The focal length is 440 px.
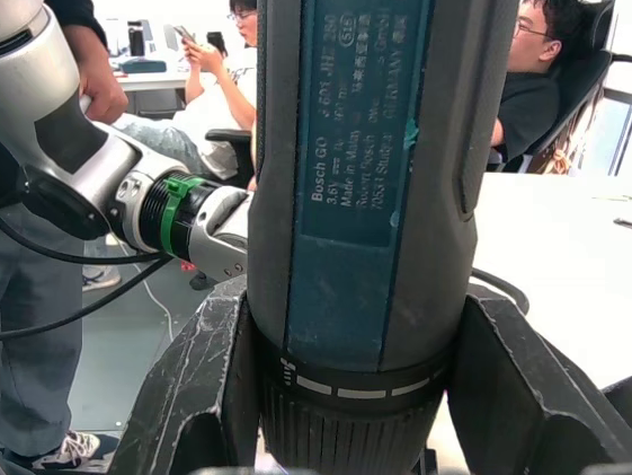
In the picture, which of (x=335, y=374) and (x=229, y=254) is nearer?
(x=335, y=374)

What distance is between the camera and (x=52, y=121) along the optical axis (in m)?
0.26

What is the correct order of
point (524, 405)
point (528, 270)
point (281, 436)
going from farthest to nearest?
point (528, 270)
point (281, 436)
point (524, 405)

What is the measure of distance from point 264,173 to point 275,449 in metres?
0.06

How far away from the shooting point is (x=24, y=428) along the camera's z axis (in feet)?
2.79

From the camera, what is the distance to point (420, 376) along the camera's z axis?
0.239 feet

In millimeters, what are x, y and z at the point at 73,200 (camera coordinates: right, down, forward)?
(-149, -23, 273)

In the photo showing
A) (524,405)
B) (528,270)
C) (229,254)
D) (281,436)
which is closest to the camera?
(524,405)

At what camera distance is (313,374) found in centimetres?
7.1

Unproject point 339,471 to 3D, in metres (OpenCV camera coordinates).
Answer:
(0.004, 0.044, 0.082)

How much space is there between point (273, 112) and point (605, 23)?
1441mm

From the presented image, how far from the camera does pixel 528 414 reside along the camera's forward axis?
0.06m

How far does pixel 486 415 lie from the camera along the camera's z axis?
69mm

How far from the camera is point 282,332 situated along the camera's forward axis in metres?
0.07

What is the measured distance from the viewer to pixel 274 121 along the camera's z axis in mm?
63

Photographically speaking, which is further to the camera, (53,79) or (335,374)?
(53,79)

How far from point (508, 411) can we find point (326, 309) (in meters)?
0.03

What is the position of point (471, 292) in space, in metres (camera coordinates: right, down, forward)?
(0.028, 0.010, 0.078)

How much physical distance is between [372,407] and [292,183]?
3.9 centimetres

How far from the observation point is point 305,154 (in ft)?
0.20

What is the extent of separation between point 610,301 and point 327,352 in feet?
1.25

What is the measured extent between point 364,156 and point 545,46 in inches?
53.98

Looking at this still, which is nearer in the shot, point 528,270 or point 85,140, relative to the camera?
point 85,140
